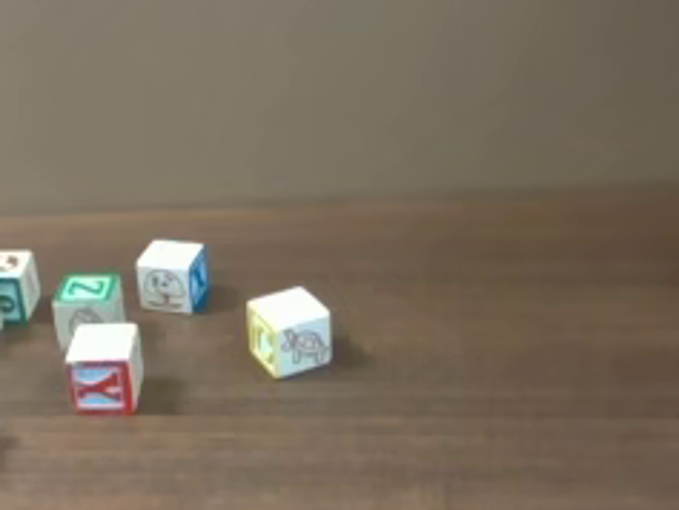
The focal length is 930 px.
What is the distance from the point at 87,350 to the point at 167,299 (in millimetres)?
91

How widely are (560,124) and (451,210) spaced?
0.092m

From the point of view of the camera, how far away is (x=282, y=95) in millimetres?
607

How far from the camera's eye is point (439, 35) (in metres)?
0.600

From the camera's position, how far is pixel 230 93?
0.603 metres

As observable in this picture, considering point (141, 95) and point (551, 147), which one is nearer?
point (141, 95)

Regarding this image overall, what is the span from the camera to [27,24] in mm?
568

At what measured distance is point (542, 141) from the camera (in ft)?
2.103

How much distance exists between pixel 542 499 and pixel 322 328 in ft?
0.412

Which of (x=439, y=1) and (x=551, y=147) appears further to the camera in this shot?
(x=551, y=147)

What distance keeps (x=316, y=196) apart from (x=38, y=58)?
0.682ft

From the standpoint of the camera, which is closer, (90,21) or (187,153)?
(90,21)

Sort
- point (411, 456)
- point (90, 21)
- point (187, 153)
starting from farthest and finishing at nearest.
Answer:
point (187, 153) > point (90, 21) > point (411, 456)

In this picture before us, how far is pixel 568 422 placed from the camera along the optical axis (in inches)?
16.64

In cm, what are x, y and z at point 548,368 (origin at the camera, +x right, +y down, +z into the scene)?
(9.5, 5.3, 46.1)

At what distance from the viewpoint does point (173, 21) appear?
57.7cm

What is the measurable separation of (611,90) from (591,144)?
0.124 feet

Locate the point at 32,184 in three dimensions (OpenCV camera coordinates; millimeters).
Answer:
(-212, -49, 618)

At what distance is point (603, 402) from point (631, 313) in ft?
0.274

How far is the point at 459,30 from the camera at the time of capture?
0.599 m

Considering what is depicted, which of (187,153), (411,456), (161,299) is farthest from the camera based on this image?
(187,153)

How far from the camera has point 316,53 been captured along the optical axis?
1.957ft

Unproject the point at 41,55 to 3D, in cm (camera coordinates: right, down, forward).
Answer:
(-19.3, -12.9, 57.7)
